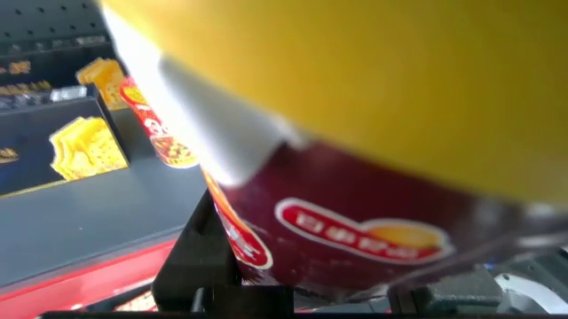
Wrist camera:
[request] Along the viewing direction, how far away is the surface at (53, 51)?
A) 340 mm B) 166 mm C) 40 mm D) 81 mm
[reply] A
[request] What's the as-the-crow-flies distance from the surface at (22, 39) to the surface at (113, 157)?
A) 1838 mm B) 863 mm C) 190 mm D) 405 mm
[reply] C
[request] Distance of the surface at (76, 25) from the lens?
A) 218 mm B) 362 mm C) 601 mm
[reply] B
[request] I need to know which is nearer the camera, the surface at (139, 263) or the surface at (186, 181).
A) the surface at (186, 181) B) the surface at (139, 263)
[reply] B
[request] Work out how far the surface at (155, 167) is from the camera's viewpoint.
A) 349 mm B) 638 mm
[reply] A
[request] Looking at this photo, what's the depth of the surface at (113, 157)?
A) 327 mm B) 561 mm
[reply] A
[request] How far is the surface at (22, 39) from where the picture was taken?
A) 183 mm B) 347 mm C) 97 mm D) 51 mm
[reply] B
